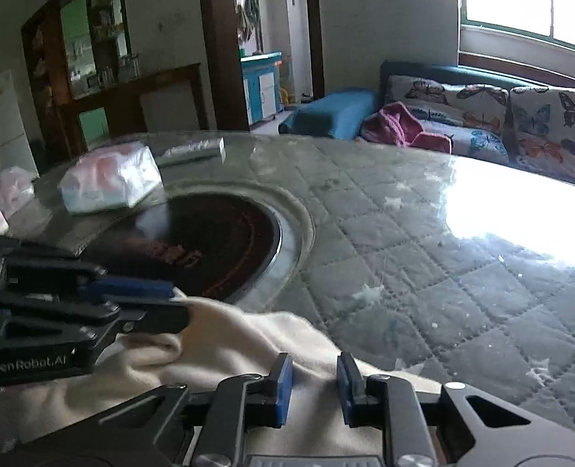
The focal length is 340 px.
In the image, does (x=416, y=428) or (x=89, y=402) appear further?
(x=89, y=402)

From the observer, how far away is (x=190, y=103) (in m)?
2.366

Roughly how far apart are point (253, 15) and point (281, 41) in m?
0.560

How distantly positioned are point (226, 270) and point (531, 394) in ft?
0.782

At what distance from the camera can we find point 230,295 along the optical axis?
0.248 meters

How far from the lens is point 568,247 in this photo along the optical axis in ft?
0.828

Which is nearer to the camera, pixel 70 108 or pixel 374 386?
pixel 374 386

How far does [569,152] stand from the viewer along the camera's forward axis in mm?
1190

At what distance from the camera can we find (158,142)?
2.226ft

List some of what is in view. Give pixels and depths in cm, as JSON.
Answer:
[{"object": "flat grey box", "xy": [194, 149], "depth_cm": 52.9}, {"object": "tissue pack", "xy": [110, 185], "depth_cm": 38.3}, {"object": "garment", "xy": [239, 329], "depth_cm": 16.2}]

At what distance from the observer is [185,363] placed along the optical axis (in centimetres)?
16.1

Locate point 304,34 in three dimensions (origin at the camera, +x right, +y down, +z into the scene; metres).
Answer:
(0.176, -2.629, 3.976)

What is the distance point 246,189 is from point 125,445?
36.4 centimetres

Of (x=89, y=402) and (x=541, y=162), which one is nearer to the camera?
(x=89, y=402)

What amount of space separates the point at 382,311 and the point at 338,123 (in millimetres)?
1123

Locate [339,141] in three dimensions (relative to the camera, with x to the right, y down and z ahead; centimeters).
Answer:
(8.0, -14.8, 53.1)

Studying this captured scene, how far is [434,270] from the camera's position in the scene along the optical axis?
24.8cm

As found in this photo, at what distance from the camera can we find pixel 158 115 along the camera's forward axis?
2.529 meters
